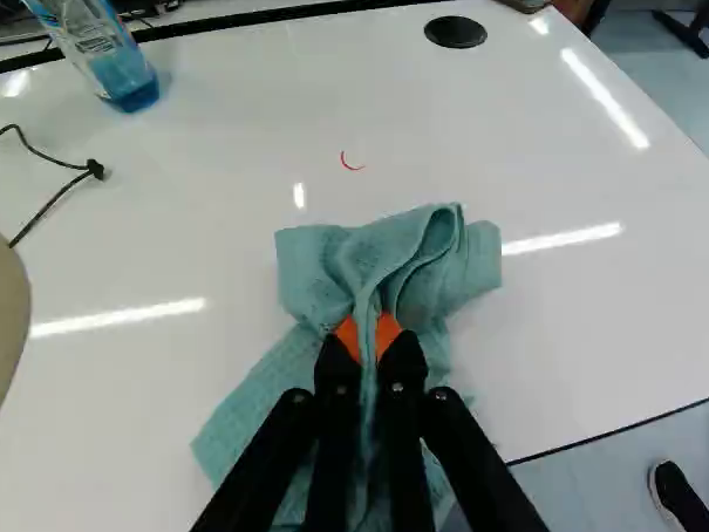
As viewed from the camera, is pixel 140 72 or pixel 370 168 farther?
pixel 140 72

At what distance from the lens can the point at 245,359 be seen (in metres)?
0.207

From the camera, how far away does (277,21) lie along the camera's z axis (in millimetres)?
456

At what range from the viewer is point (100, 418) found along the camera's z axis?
0.190 m

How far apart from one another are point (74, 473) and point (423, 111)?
0.441 metres

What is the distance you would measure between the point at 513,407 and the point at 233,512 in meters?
0.180

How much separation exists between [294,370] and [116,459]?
0.429 feet

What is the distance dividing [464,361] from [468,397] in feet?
0.081

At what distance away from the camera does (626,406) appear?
179 millimetres

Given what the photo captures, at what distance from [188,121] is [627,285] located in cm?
47.7

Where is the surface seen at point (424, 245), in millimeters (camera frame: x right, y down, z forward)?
(43, -13, 169)

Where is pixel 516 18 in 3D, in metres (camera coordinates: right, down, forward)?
(0.251, -0.384, 0.427)

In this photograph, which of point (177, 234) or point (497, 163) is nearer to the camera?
point (177, 234)

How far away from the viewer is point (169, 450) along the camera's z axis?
18.0 cm

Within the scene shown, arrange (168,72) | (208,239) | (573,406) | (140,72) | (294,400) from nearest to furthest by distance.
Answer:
(294,400) < (573,406) < (208,239) < (140,72) < (168,72)

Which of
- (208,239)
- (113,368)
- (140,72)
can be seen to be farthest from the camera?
(140,72)

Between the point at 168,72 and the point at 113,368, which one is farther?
the point at 168,72

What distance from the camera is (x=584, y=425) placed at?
175 mm

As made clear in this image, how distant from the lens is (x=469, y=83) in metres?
0.354

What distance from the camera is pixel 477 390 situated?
0.189 m

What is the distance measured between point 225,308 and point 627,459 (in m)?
1.217

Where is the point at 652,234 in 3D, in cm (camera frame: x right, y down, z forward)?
(27.5, -2.9, 24.2)

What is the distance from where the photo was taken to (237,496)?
0.279 feet
